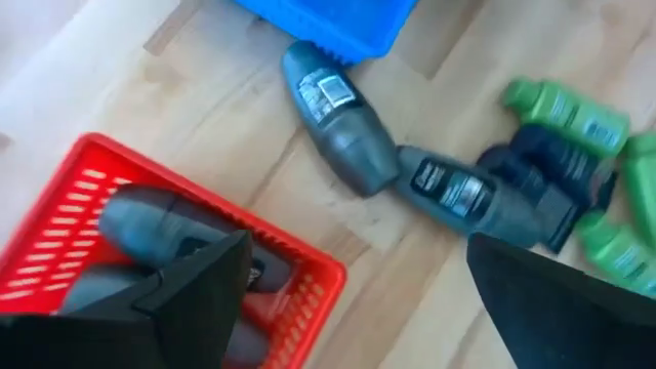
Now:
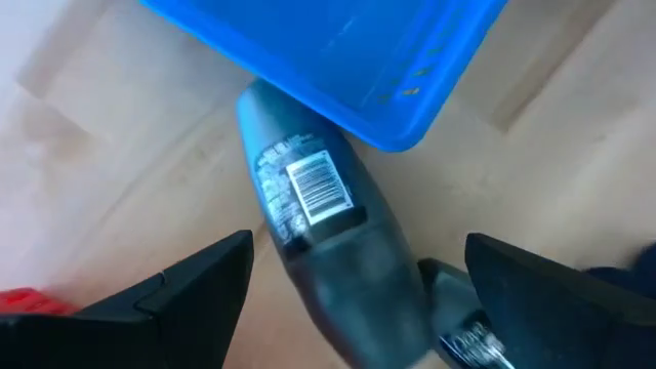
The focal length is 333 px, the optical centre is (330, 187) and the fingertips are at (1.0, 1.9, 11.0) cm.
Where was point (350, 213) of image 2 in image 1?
[353, 101]
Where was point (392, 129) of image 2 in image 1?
[371, 41]
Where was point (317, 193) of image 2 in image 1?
[335, 92]
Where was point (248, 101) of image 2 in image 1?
[289, 55]
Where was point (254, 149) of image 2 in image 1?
[295, 79]
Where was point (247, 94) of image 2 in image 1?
[288, 52]
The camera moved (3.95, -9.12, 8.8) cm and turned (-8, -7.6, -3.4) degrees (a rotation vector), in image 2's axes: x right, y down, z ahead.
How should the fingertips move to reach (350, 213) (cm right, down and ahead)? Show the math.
Match in image 1: (353, 101)
Lens distortion: small
Without the rotation = (353, 101) rotated by (8, 7.6, 3.4) degrees = (407, 50)
Disparity in y = 50 − 213 = -163 px
Pixels from centre = 50 − 187 = -137 px
Depth = (focal length × move down − pixels from centre × move ahead) ÷ disparity = (333 × (-9.12) − (-137) × 8.8) ÷ (-163) = (-3036.96 − (-1205.6)) ÷ (-163) = -1831.36 ÷ (-163) = 11.2 cm
Right of the camera = (x − centre x) × depth ÷ focal length = (350 − 330) × 11.2 ÷ 333 = 0.7 cm
Down from the camera = (y − centre y) × depth ÷ focal length = (213 − 187) × 11.2 ÷ 333 = 0.9 cm
Offset = (right, down, depth) − fingertips = (0.7, 0.9, 11.2) − (1.0, 1.9, 11.0) = (-0.3, -1.0, 0.2) cm
Between the fingers? maybe
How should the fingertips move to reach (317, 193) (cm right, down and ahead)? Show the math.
Match in image 1: (335, 92)
Lens distortion: small
Without the rotation = (335, 92) rotated by (8, 7.6, 3.4) degrees = (388, 40)
Disparity in y = 40 − 193 = -153 px
Pixels from centre = 40 − 187 = -147 px
Depth = (focal length × move down − pixels from centre × move ahead) ÷ disparity = (333 × (-9.12) − (-147) × 8.8) ÷ (-153) = (-3036.96 − (-1293.6)) ÷ (-153) = -1743.36 ÷ (-153) = 11.4 cm
Right of the camera = (x − centre x) × depth ÷ focal length = (317 − 330) × 11.4 ÷ 333 = -0.4 cm
Down from the camera = (y − centre y) × depth ÷ focal length = (193 − 187) × 11.4 ÷ 333 = 0.2 cm
Offset = (right, down, depth) − fingertips = (-0.4, 0.2, 11.4) − (1.0, 1.9, 11.0) = (-1.4, -1.7, 0.4) cm
Between the fingers? maybe
